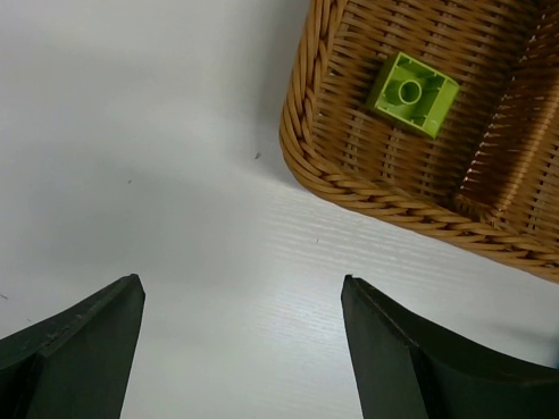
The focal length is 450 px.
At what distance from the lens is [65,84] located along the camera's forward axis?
0.845 ft

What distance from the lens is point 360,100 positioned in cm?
27.2

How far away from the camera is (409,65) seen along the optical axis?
248 mm

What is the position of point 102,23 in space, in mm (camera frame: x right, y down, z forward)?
(-101, -106, 253)

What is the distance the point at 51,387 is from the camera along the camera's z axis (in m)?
0.08

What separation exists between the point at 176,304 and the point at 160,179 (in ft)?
0.28

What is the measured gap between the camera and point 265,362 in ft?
1.01

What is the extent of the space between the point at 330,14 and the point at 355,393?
25.1 centimetres

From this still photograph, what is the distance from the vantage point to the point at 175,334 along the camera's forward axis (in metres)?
0.30

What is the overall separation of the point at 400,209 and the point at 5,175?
0.764 feet

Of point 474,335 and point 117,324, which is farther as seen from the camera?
point 474,335

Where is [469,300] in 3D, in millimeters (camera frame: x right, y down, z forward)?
(132, 64, 312)

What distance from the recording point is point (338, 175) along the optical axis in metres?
0.22

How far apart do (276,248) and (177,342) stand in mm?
94

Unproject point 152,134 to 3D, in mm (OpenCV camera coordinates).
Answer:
(-77, -45, 268)

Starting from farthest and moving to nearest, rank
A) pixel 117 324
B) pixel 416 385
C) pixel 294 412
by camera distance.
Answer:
pixel 294 412
pixel 117 324
pixel 416 385

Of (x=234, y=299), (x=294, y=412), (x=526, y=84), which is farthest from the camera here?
(x=294, y=412)

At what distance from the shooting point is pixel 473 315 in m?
0.31

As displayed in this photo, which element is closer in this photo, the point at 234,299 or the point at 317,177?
the point at 317,177

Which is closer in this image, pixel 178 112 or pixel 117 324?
pixel 117 324

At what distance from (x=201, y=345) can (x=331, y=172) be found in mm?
156

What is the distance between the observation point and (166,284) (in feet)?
0.94

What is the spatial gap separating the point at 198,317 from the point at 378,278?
12.5 cm
